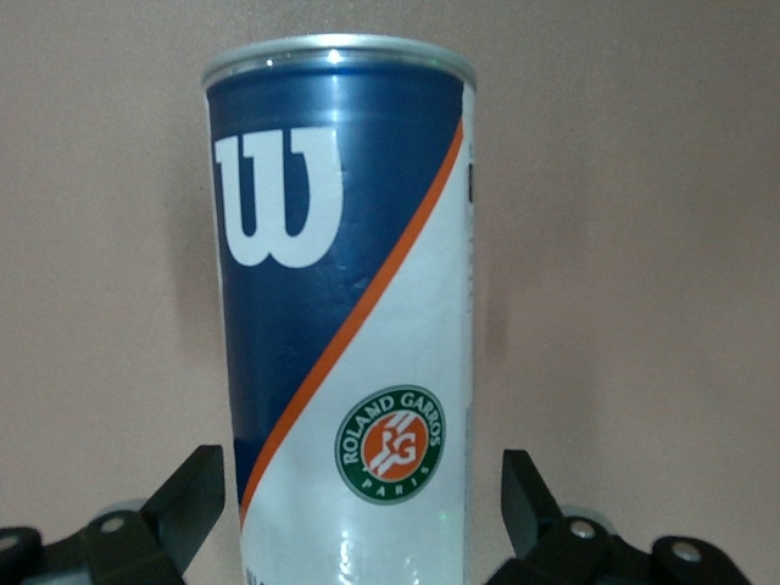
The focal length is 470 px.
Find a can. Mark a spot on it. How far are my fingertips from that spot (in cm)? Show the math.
Where the fingertips would meet: pixel (364, 476), depth: about 16.4 cm
Can: pixel (346, 280), depth: about 10.6 cm
Ahead = object depth - fingertip depth = 10.6 - 16.4 = -5.8 cm
Right of the fingertips: about 0.0 cm
Down from the fingertips: about -6.6 cm
Total distance = sqrt(ahead^2 + right^2 + down^2) = sqrt((-5.8)^2 + 0.0^2 + (-6.6)^2) = 8.8 cm
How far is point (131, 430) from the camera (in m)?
0.19
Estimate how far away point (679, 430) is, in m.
0.20
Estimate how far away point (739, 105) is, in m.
0.17
